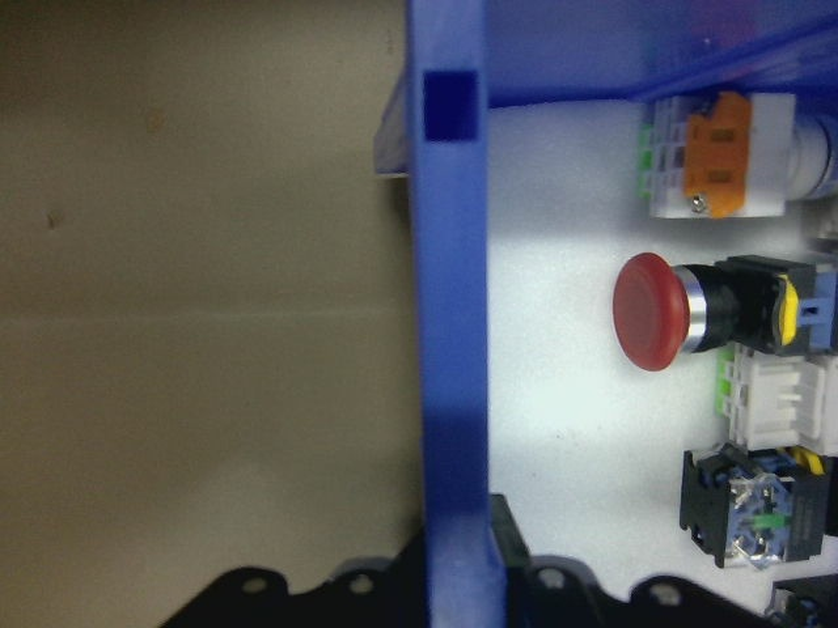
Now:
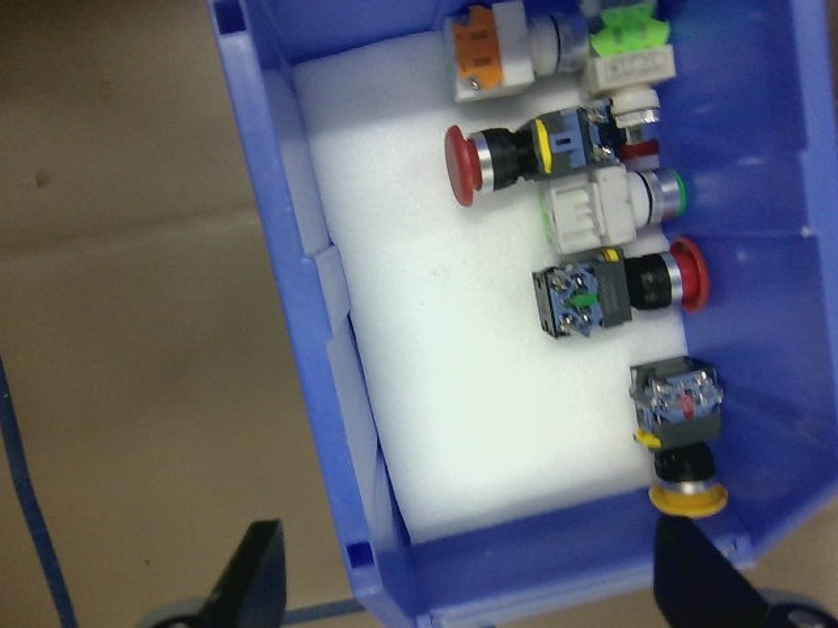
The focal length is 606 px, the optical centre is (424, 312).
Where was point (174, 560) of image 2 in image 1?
out of view
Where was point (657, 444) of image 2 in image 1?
out of view
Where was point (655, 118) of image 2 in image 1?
out of view
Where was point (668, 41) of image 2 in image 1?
out of view
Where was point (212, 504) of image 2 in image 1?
out of view
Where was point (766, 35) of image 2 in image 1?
out of view
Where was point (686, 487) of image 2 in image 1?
out of view
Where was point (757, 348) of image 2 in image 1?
out of view
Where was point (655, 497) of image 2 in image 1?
out of view
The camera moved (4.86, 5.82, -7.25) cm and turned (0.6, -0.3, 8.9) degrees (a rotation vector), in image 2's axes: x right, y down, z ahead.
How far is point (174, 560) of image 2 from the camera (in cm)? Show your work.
In image 1: out of view, so can't triangulate
Estimated depth ≈ 35.6 cm
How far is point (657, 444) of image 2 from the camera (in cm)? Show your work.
In image 1: out of view, so can't triangulate
Estimated depth ≈ 30.8 cm
